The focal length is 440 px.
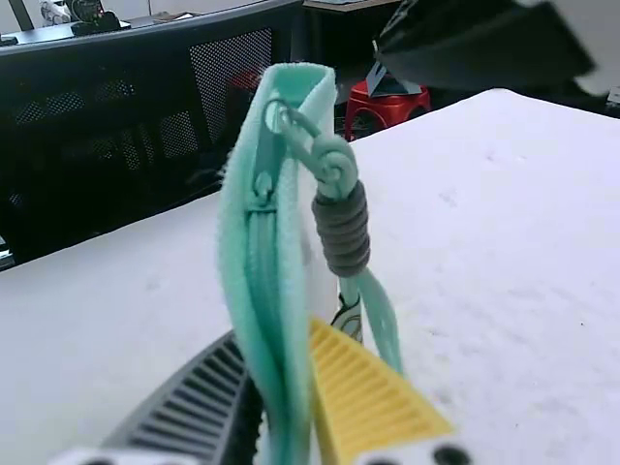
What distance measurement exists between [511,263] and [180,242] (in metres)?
0.313

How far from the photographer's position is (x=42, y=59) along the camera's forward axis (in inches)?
16.46

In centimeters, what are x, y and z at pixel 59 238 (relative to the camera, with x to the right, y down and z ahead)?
(-34.8, 0.7, 61.0)

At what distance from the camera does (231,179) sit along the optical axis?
12.4cm

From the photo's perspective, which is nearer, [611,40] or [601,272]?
[611,40]

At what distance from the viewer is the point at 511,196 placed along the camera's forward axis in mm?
456

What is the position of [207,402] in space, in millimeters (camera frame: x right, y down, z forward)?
(-22, 36, 94)

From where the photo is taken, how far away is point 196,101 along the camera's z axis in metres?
0.575

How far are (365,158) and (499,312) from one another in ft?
0.936

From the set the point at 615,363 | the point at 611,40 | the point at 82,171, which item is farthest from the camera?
the point at 82,171

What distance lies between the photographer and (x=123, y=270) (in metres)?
0.417

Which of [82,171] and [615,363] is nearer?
[615,363]

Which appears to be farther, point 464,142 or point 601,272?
point 464,142

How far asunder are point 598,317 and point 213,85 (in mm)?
491

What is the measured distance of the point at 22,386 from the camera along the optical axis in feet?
1.049

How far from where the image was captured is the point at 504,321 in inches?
12.70

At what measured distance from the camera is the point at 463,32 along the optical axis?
0.119 m

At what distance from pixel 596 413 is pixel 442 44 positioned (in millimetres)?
246

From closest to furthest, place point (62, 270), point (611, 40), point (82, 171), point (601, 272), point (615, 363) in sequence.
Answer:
point (611, 40), point (615, 363), point (601, 272), point (62, 270), point (82, 171)

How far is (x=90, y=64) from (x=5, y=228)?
282 millimetres

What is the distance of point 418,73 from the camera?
0.461 ft

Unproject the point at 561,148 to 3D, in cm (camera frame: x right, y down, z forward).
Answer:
(30.0, -10.2, 52.5)

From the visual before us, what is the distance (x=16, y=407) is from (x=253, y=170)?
0.296 metres
